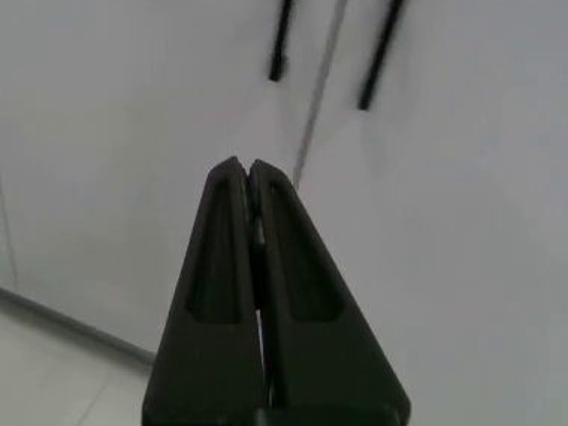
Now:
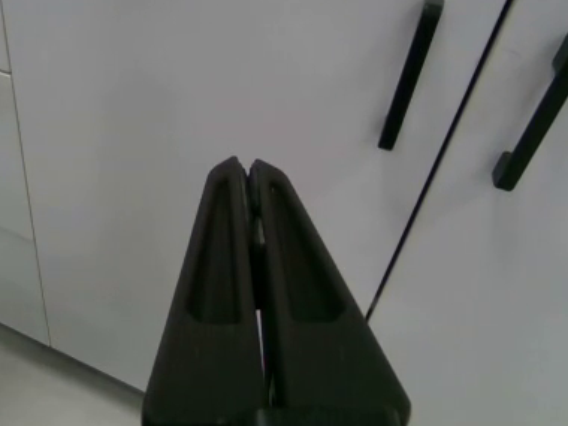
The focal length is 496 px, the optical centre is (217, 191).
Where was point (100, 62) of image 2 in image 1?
[49, 19]
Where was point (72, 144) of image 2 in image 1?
[28, 95]
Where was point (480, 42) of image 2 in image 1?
out of view
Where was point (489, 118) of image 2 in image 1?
[349, 52]
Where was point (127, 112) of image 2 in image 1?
[73, 64]
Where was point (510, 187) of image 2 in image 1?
[364, 106]
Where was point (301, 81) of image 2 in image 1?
[209, 29]
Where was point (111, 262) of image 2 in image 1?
[66, 205]
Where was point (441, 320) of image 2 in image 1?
[334, 234]
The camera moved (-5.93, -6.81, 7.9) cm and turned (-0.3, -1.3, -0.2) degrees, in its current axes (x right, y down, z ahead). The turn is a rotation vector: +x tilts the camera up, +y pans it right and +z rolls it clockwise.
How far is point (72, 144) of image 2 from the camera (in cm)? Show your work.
Same point in image 1: (28, 95)
Lens distortion: small
Without the rotation = (28, 95) rotated by (0.3, 1.3, 0.2) degrees = (41, 92)
Parallax in y = 92 - 144 = -52 px
Pixels from centre = 92 - 191 = -99 px
Depth = (focal length * move down - pixels from centre * move ahead) / parallax = (496 * (-6.81) - (-99) * 7.9) / (-52) = (-3377.76 - (-782.1)) / (-52) = -2595.66 / (-52) = 49.9 cm
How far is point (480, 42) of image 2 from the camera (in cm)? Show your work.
Same point in image 1: out of view, so can't triangulate
Estimated depth ≈ 30.2 cm
